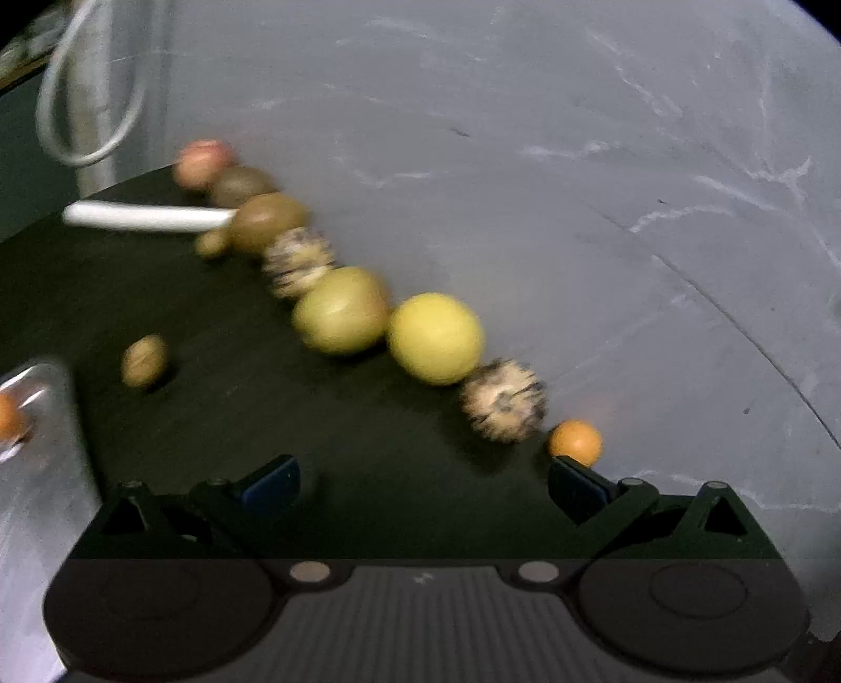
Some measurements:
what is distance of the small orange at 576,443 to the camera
Around 226 mm
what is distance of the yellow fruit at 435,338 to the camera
Around 226 mm
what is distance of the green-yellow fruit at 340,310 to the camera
Around 222 mm
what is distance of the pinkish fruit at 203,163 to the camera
Around 306 mm
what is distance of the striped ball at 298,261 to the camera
Around 239 mm
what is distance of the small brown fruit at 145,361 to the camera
Around 184 mm
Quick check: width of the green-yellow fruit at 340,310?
Around 61 mm
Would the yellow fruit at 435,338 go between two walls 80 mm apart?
Yes
